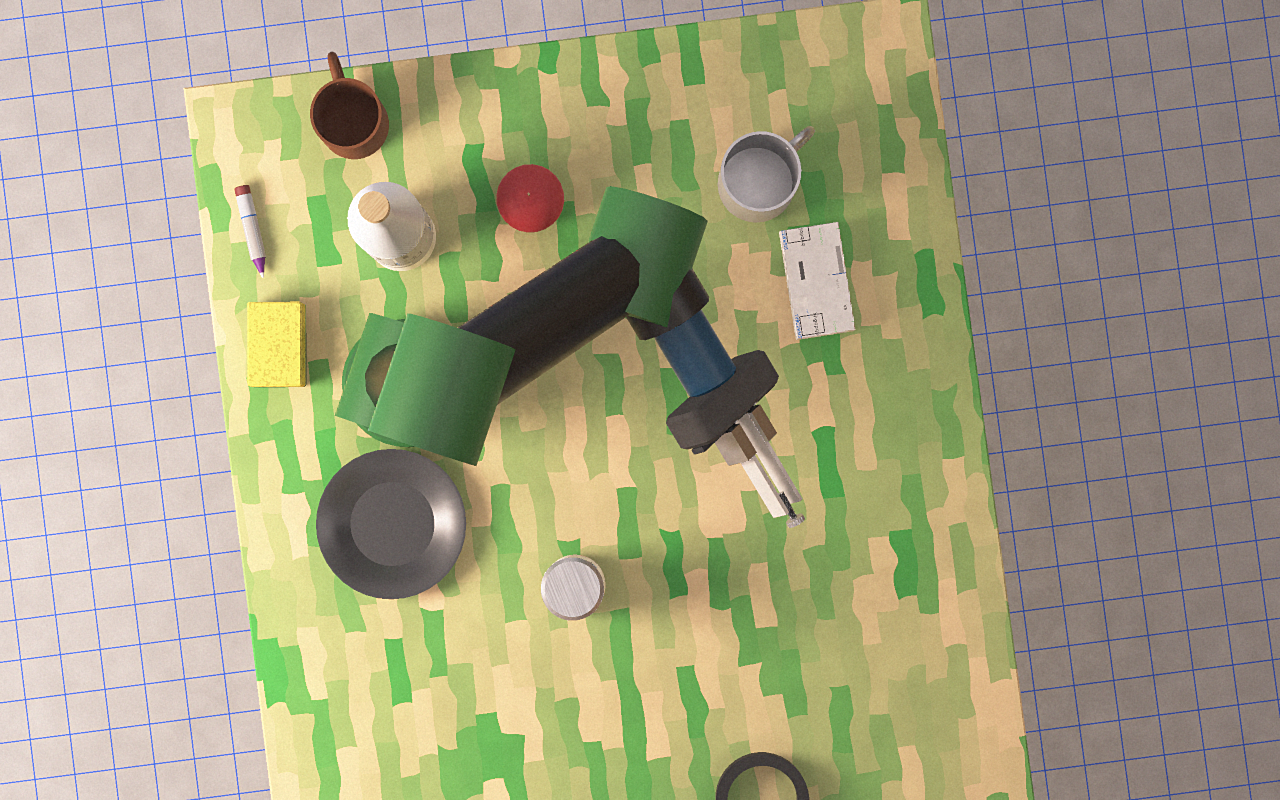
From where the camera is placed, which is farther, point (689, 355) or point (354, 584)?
point (354, 584)

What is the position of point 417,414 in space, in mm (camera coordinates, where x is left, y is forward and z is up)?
(201, 2346, -13)

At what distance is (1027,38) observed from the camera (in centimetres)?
351.3

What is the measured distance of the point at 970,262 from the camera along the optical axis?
11.492 feet

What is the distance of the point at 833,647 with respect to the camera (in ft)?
9.256

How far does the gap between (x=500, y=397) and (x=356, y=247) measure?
0.493 metres

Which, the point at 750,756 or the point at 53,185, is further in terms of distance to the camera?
the point at 53,185

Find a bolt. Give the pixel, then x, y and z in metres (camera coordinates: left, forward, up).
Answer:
(792,516), at (-0.154, 2.624, -0.118)

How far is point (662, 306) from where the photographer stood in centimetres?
252.1

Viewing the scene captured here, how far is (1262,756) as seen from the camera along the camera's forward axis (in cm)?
348.0

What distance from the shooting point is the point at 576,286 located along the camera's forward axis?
246.2 centimetres

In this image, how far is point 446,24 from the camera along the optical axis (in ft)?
11.527

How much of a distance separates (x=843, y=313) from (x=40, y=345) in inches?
48.75

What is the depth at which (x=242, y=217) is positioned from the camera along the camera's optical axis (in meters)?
2.823

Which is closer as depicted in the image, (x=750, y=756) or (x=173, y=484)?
(x=750, y=756)

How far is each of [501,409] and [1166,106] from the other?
1.173 meters

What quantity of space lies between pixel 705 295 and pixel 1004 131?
1.076 meters

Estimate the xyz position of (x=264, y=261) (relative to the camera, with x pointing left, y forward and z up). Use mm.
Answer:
(409, 2825, 151)

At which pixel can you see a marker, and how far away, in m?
(251, 227), 2.820 m
